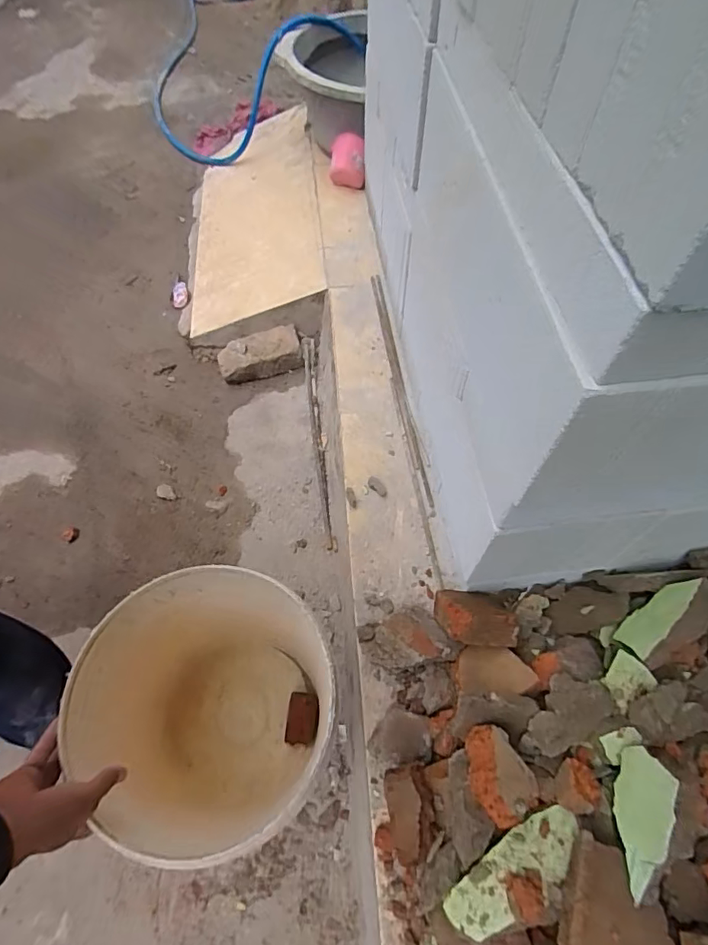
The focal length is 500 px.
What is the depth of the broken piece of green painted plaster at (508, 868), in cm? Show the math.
Edge pixels: (573, 814), (457, 931)
Physical span: about 19.5 cm
Span in the image = sqrt((573 - 457)^2 + (931 - 814)^2) = 165 px
Depth = focal length * physical span / span in the image = 500 * 19.5 / 165 = 59.1 cm
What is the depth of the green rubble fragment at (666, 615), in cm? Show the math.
Edge pixels: (618, 626), (707, 583)
Physical span: about 14.6 cm
Span in the image = sqrt((707 - 618)^2 + (626 - 583)^2) = 99 px
Depth = focal length * physical span / span in the image = 500 * 14.6 / 99 = 73.7 cm
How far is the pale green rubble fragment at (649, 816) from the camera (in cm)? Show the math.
Edge pixels: (649, 753), (635, 905)
Physical span: about 17.4 cm
Span in the image = sqrt((649 - 635)^2 + (905 - 753)^2) = 153 px
Depth = focal length * physical span / span in the image = 500 * 17.4 / 153 = 56.9 cm
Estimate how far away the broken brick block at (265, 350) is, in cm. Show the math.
Edge pixels: (218, 368), (300, 343)
Physical span: about 21.6 cm
Span in the image = sqrt((300 - 218)^2 + (368 - 343)^2) = 86 px
Depth = focal length * physical span / span in the image = 500 * 21.6 / 86 = 125.6 cm
